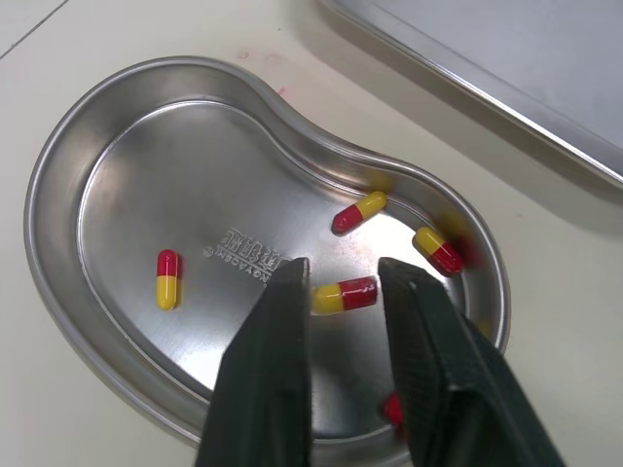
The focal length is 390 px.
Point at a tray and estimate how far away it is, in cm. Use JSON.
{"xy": [182, 156], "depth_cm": 16.1}
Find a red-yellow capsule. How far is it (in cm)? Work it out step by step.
Location: (167, 258)
Edge pixels: (167, 249), (167, 309)
Apparent size = 309 - 249 = 60 px
Actual size ≈ 2.3 cm
Distance from the camera = focal length * actual size / apparent size = 390 * 2.3 / 60 = 14.9 cm
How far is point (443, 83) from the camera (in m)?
0.16
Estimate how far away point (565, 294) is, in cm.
14.1
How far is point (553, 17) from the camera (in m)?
0.18
